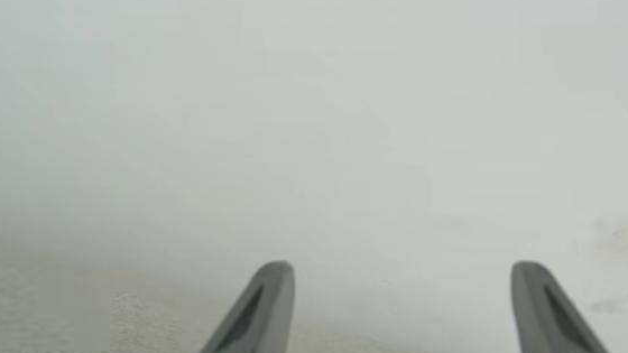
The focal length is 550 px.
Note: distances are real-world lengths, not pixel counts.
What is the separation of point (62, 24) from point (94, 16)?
0.113 feet

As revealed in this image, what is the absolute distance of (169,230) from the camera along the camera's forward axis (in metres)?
0.636

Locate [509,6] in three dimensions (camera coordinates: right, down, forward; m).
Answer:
(0.182, -0.159, 0.513)

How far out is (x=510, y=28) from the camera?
517 mm

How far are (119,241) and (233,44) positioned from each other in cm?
26.0

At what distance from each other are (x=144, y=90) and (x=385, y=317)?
1.167 feet

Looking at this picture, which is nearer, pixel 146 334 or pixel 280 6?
pixel 146 334

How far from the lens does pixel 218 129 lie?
593 millimetres

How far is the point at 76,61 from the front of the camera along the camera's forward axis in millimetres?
596

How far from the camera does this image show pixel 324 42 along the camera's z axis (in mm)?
550

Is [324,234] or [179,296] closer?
[179,296]

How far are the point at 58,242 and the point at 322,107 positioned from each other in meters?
0.342

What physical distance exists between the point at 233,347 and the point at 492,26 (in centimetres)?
49.8

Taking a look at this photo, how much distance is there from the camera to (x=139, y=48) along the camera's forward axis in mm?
582

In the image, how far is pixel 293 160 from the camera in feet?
1.936

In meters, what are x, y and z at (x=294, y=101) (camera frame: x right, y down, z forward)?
(-0.018, -0.074, 0.572)

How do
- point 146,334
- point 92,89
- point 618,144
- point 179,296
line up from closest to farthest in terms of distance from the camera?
point 146,334 < point 179,296 < point 618,144 < point 92,89

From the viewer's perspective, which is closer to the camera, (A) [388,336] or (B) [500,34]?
(B) [500,34]

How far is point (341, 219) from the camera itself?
1.973 feet

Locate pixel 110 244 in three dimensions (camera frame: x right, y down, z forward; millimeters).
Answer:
(-227, 79, 652)

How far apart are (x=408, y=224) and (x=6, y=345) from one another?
379 millimetres

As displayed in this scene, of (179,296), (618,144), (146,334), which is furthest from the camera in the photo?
(618,144)

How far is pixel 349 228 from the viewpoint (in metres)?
0.603
